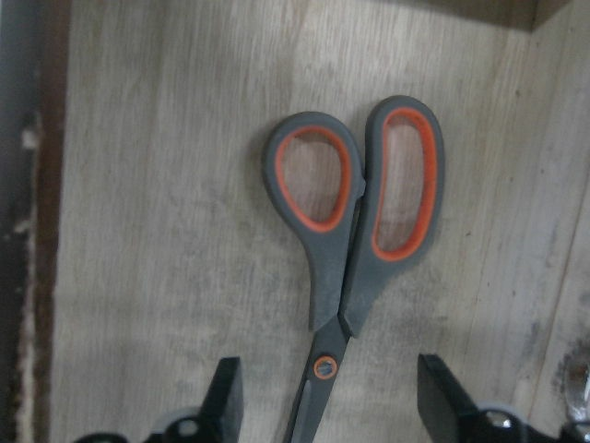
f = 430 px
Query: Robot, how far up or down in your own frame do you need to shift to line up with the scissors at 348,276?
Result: 3.2 cm up
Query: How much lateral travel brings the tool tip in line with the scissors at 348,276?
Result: 1.0 cm to the right
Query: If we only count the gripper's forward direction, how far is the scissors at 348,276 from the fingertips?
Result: 2.7 cm
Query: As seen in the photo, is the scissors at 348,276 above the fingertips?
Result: yes
